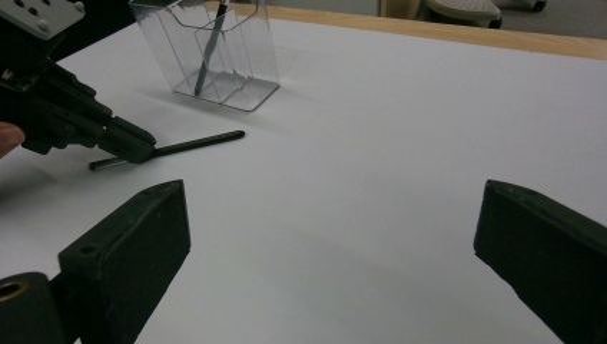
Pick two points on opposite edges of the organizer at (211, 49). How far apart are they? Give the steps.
Real size ≈ 13.1 cm
Edge pixels: (155, 55), (274, 55)
Size in the image = 274 - 155 = 119 px
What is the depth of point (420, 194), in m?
0.228
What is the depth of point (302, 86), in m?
0.345
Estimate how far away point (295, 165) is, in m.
0.264
